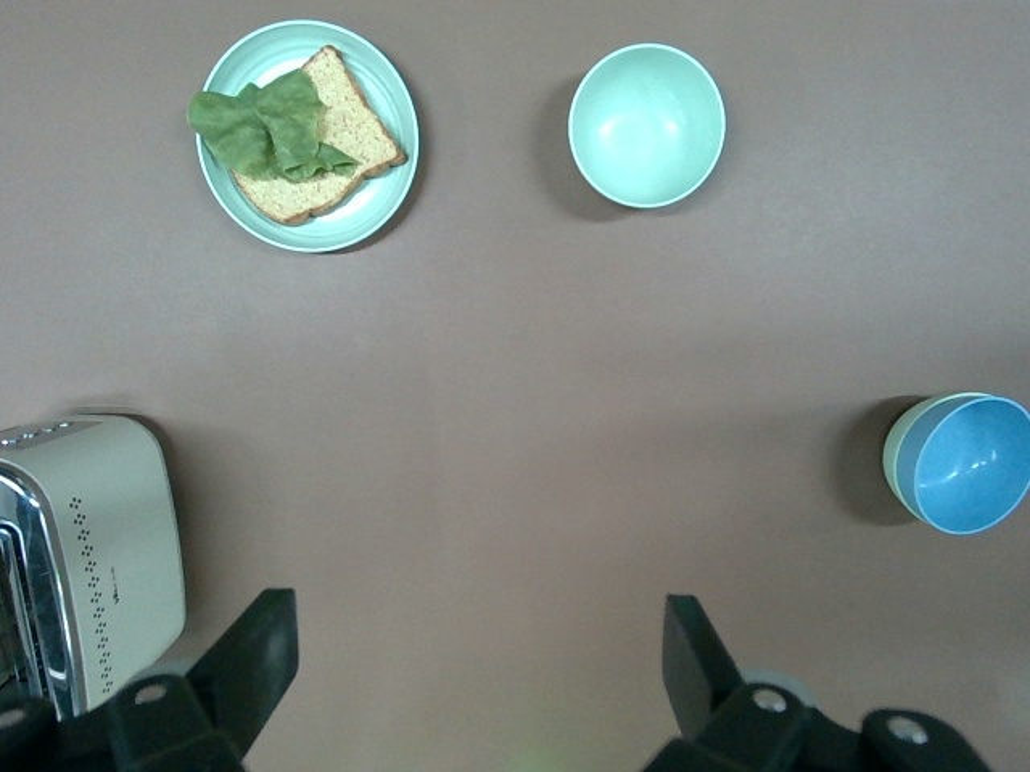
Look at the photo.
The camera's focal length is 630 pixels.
Q1. distance camera the plate near (274,49)
(in centimetres) Don't use digits.
A1. fifty-five centimetres

Q2. Estimate depth: the bowl near (646,113). (in centimetres) Don't use digits.
A2. fifty-seven centimetres

Q3. Please check if the bowl near (646,113)'s width goes beyond 20 centimetres. (Y/N)
A3. N

